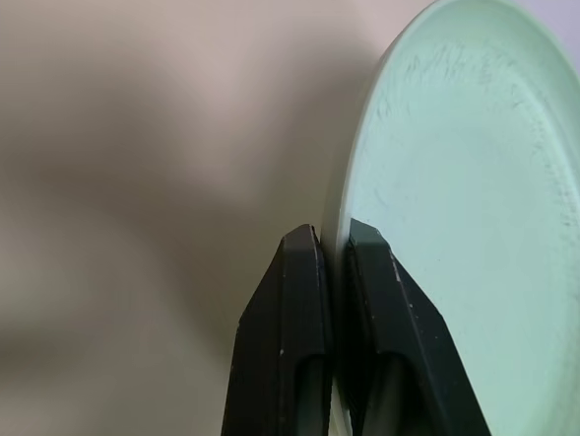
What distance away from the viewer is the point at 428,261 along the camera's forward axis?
13.0 cm

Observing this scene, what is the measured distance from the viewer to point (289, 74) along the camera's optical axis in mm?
176

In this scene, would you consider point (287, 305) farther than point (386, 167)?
No

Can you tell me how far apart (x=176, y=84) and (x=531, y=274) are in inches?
6.69

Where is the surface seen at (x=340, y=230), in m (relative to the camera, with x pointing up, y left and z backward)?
(-0.003, -0.010, -0.079)

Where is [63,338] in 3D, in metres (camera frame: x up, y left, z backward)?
(-0.029, 0.055, -0.093)

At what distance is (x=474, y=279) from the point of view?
146mm

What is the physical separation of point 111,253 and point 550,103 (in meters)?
0.194

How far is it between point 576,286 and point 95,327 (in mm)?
213

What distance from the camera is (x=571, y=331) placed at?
7.22 inches

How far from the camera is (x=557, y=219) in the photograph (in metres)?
0.189

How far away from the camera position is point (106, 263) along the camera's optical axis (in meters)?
0.106

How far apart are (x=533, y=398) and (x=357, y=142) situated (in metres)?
0.148

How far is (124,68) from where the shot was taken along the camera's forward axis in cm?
12.6

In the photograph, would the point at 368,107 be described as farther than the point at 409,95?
No

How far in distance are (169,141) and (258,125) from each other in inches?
1.56

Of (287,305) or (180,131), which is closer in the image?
(287,305)

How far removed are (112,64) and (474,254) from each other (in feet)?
0.474

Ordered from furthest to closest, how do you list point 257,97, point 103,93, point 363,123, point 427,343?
point 257,97
point 103,93
point 363,123
point 427,343

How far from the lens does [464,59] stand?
0.145m

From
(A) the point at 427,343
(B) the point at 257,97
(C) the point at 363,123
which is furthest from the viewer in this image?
(B) the point at 257,97

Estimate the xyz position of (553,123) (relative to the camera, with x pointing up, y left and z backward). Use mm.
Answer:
(44, -124, -181)

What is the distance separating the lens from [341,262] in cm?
7.9
